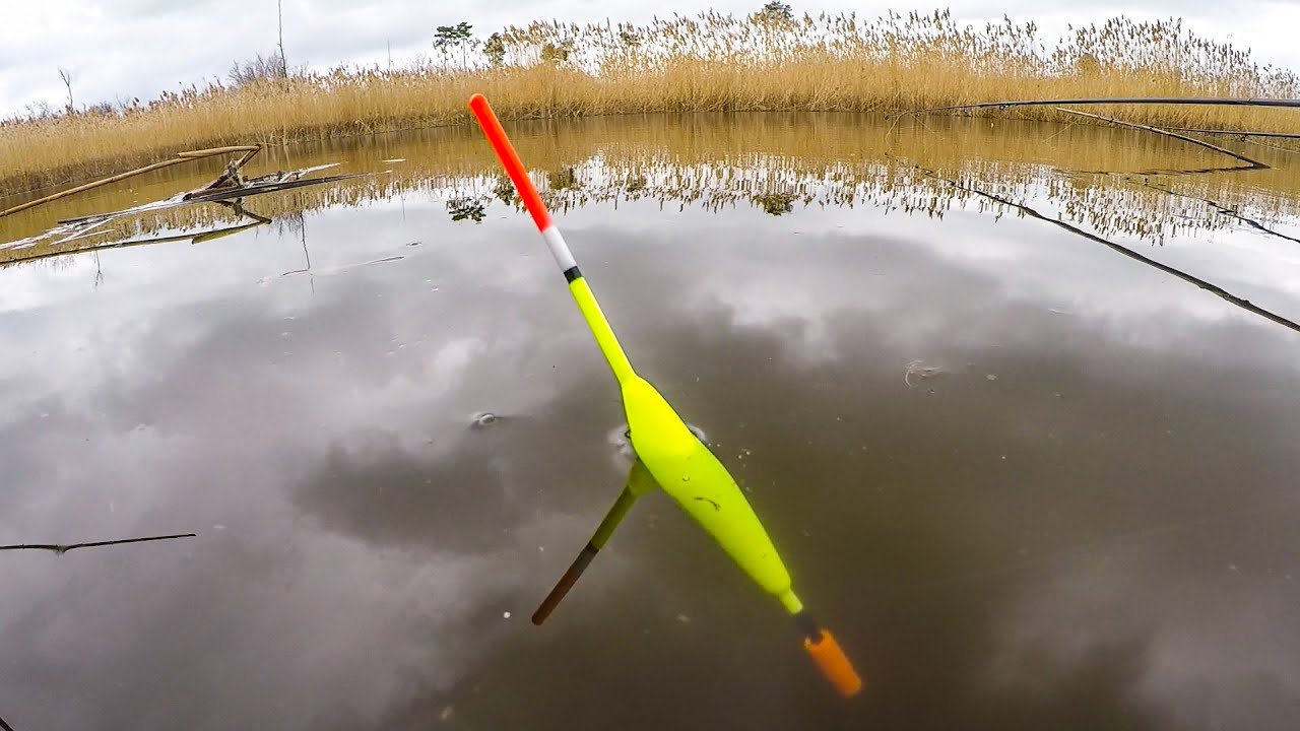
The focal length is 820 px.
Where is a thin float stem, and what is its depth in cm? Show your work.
Pixel: (553, 240)
Opposite edges: (474, 96), (628, 378)
Apparent size = sqrt((628 - 474)^2 + (378 - 96)^2) = 321 px
True size ≈ 9.5 cm
Distance = focal length * true size / apparent size = 820 * 9.5 / 321 = 24.3 cm
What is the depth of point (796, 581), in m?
0.193
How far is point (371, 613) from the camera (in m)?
0.197
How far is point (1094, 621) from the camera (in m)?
0.184
